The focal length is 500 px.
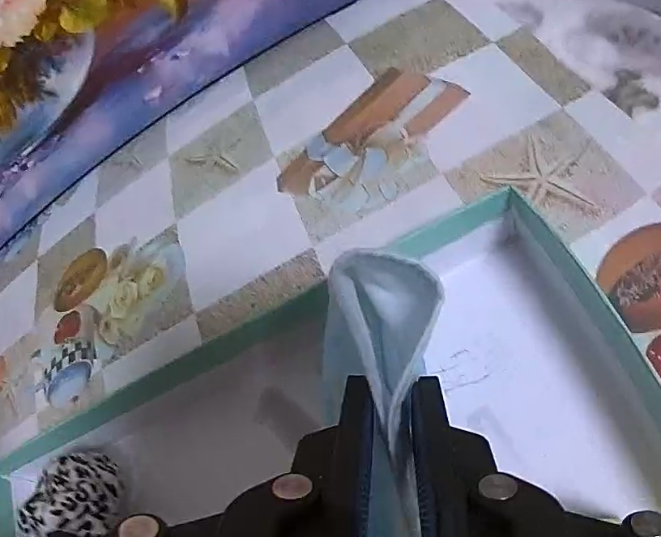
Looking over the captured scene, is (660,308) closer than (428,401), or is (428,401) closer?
(428,401)

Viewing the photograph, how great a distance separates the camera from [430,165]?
221mm

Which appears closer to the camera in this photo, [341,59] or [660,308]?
[660,308]

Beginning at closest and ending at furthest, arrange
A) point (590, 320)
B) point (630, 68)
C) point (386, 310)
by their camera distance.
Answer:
point (386, 310) < point (590, 320) < point (630, 68)

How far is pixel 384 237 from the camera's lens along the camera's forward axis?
21.3cm

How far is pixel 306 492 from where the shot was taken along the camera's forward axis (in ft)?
0.240

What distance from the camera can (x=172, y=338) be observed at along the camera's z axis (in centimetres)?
23.6

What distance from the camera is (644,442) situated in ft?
0.414

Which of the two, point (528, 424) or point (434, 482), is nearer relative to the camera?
point (434, 482)

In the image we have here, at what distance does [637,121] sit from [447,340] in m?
0.132

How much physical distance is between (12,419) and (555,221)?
1.088ft

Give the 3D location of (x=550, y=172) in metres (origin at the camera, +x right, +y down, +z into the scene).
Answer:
(0.093, -0.041, 0.194)

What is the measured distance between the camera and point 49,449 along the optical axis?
21.0 cm

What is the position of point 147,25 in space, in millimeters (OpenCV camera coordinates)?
(-132, -167, 301)

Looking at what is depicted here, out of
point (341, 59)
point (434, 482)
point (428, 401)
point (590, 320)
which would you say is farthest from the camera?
point (341, 59)

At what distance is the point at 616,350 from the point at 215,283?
18.1cm

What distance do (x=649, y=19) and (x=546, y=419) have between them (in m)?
0.223

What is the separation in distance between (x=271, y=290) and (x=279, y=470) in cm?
8.1

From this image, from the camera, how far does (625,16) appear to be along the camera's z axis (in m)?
0.217

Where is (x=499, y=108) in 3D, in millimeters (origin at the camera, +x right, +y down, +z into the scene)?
(80, -77, 220)

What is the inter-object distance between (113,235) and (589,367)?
0.276m

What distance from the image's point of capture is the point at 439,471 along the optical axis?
77 mm

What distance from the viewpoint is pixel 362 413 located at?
0.098 metres
